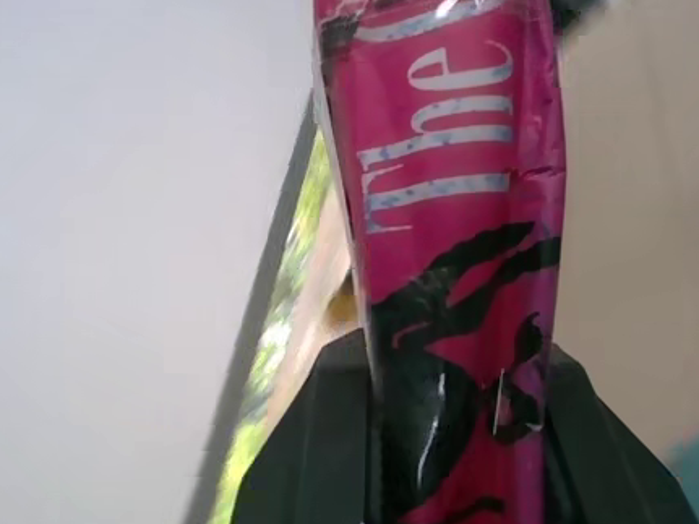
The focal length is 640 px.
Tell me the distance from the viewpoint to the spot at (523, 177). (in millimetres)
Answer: 65 millimetres.
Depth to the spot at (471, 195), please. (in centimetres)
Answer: 6.5 centimetres.
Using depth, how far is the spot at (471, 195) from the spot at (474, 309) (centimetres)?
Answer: 1.2 centimetres.
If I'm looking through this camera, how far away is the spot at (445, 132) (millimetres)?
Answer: 66 millimetres.
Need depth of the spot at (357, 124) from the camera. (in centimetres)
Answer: 7.0 centimetres.
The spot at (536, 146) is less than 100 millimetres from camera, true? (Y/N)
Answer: Y.
